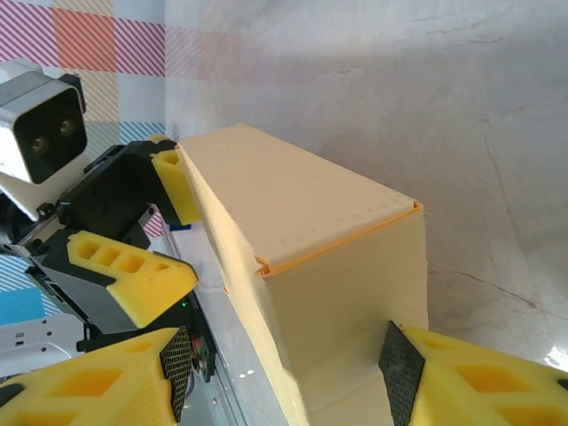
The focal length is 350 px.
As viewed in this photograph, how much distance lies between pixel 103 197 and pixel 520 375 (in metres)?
0.223

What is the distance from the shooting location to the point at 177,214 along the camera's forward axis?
0.253m

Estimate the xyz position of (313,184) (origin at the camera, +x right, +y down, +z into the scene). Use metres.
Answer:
(0.010, -0.009, 0.103)

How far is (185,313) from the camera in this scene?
504 mm

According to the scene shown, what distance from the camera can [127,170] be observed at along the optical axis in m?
0.237

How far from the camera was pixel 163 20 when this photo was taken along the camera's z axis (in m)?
0.607

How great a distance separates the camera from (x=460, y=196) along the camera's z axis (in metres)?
0.121

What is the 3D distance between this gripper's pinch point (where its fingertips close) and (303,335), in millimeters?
12

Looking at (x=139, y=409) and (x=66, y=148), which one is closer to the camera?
(x=139, y=409)

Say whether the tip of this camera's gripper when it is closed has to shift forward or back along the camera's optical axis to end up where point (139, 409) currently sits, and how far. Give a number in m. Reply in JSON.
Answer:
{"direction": "back", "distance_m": 0.029}

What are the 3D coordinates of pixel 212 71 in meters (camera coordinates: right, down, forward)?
(-0.070, -0.149, 0.362)

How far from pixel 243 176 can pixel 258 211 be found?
31 mm

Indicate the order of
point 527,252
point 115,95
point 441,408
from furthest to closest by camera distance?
point 115,95
point 527,252
point 441,408

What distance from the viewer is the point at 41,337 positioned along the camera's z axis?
1.344 ft

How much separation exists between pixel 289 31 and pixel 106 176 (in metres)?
0.147

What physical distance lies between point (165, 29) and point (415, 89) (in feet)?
1.809

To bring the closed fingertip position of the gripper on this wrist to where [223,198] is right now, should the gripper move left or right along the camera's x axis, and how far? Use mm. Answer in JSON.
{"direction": "left", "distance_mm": 19}

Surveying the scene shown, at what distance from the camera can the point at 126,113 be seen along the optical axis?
64.6 centimetres

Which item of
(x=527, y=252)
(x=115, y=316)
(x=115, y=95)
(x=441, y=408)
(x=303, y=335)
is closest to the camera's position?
(x=441, y=408)

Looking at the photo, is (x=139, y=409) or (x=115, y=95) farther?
(x=115, y=95)

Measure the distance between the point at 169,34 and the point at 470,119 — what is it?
536 millimetres

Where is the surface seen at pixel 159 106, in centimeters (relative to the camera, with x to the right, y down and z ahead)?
(-23.1, -20.5, 66.5)

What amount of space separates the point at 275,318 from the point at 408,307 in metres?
0.040

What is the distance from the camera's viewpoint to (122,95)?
630 millimetres

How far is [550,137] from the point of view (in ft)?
0.313

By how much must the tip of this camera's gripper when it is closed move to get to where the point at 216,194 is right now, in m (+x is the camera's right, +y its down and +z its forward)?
(-0.022, -0.041, 0.017)

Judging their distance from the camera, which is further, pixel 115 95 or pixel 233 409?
pixel 115 95
